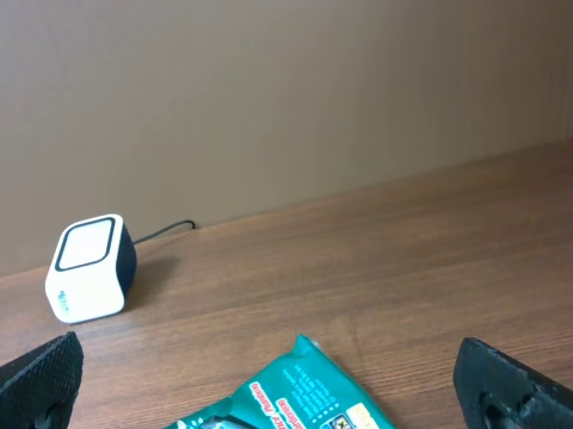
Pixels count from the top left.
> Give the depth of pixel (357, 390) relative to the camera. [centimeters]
Close to 26.6 centimeters.
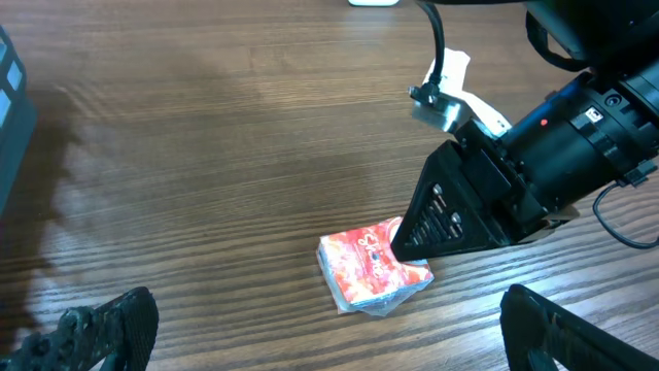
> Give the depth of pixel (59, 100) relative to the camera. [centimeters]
Close to 29.8 centimeters.
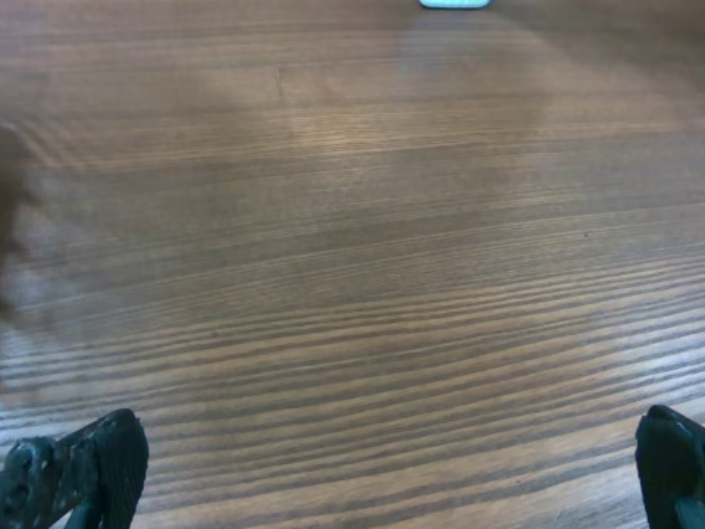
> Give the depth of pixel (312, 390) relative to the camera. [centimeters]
Close to 25.1 centimeters.
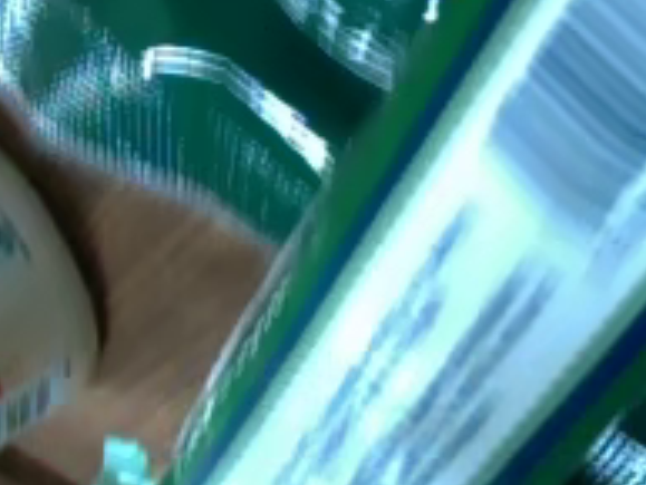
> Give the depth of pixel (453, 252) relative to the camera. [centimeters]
Close to 7.6 centimeters.
